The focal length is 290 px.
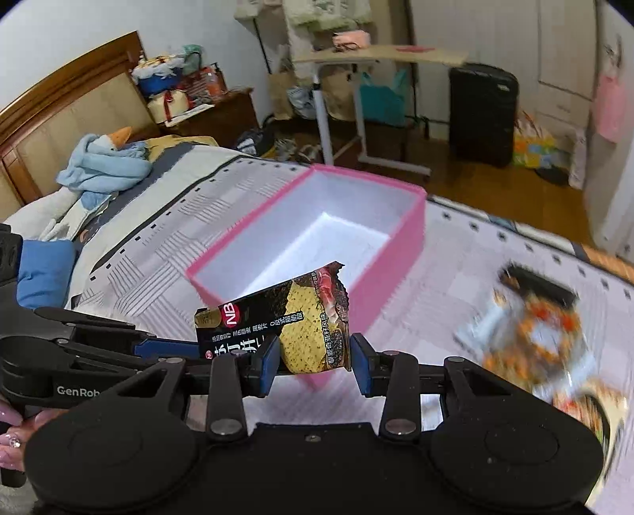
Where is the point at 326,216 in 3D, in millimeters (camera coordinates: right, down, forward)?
(28, -112, 556)

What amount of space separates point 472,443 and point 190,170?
988 mm

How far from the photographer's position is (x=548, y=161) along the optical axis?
1.20 m

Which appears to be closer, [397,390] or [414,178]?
[397,390]

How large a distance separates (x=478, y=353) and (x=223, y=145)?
1.34m

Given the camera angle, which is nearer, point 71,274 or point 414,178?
point 71,274

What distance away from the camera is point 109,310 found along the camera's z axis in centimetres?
50.5

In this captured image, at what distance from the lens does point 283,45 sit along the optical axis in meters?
1.47

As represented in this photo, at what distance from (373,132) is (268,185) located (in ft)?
3.43

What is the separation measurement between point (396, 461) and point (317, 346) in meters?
0.09

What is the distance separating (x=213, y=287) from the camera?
1.361 feet

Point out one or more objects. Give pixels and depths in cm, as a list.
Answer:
- black suitcase (482, 115): 115.0 cm
- rolling table (380, 56): 73.8 cm
- pink box (396, 258): 36.5 cm
- packet (313, 337): 13.8 cm

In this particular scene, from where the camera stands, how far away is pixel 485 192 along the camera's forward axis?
119.4cm

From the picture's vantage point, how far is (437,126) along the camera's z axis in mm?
1499

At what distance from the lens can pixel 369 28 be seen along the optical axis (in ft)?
4.14

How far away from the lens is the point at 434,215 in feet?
1.67

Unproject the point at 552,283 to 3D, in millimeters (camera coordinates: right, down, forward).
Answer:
(342, 11, 321)

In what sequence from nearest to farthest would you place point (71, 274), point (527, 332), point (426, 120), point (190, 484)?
point (190, 484) → point (527, 332) → point (71, 274) → point (426, 120)
